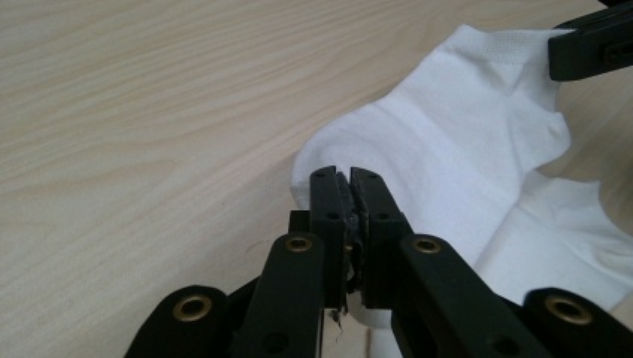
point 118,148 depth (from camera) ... 161 millimetres
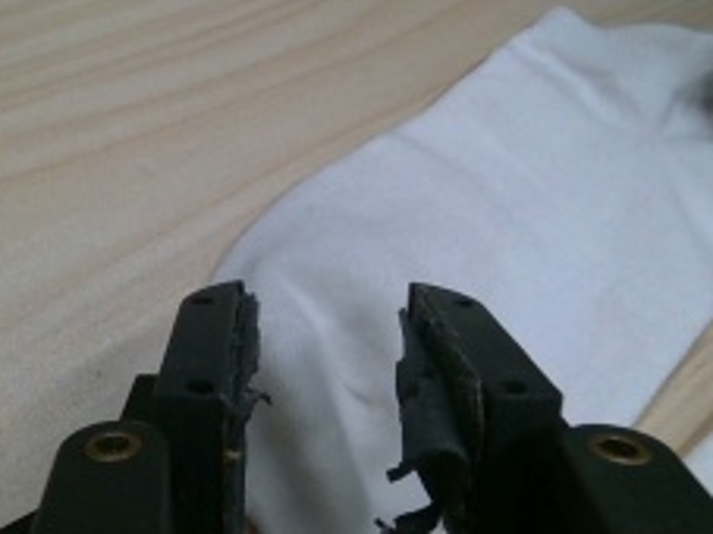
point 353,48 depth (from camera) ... 182 millimetres
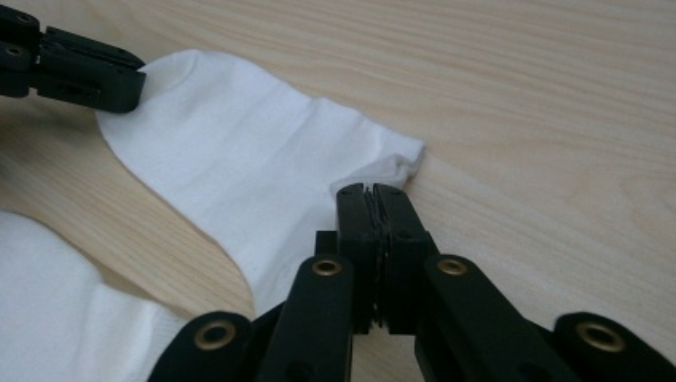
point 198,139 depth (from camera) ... 167 millimetres
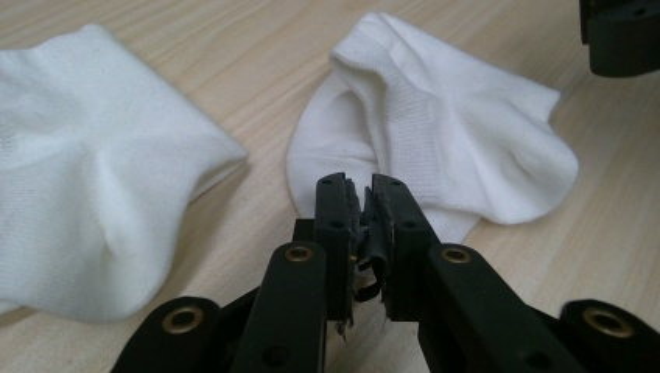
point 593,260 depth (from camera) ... 118 millimetres
